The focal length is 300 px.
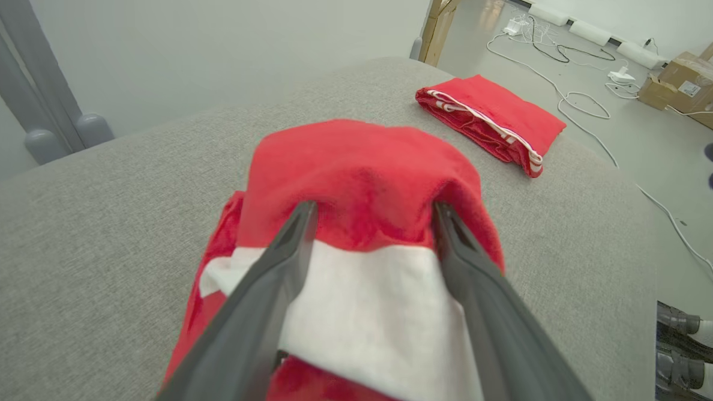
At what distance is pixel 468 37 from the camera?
212.7 centimetres

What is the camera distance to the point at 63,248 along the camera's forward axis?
181 mm

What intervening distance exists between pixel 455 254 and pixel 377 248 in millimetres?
24

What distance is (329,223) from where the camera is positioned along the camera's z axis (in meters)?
0.100

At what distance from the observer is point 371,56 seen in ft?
2.868

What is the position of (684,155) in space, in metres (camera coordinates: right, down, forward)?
(1.841, -0.252, 1.483)

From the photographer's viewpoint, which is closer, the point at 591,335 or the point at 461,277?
the point at 461,277

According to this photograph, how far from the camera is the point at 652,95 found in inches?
72.54

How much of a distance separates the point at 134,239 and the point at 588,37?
381.0cm

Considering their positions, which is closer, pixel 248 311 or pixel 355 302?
pixel 248 311

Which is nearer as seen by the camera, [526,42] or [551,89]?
[551,89]

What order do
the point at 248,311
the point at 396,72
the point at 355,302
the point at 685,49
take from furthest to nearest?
the point at 685,49 > the point at 396,72 > the point at 355,302 > the point at 248,311

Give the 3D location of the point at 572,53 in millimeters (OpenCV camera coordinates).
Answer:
(1833, -1247, 2324)

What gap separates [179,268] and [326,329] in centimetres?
13.9

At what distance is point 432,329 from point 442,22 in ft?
4.310

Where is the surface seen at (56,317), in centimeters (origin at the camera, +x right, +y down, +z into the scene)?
(-16.0, 6.3, 15.4)

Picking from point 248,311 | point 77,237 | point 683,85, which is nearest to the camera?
point 248,311

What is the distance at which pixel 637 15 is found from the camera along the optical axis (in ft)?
7.742

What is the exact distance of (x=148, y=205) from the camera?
212 millimetres

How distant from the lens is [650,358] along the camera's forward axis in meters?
0.215

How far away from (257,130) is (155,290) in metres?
0.174

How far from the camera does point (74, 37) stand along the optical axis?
0.391 metres

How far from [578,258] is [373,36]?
79.0 cm
